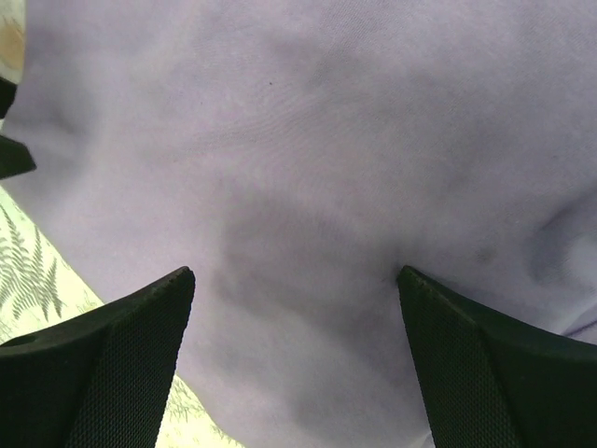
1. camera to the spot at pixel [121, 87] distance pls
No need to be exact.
18 cm
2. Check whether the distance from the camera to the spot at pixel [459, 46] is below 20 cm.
yes
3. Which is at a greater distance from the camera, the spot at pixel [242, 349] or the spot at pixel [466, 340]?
the spot at pixel [242, 349]
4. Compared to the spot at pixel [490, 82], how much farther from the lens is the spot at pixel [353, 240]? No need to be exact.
3 cm
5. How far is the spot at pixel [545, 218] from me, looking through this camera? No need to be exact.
12 cm
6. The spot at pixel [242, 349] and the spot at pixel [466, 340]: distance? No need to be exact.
12 cm
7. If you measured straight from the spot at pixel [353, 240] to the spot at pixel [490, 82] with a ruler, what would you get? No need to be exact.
7 cm
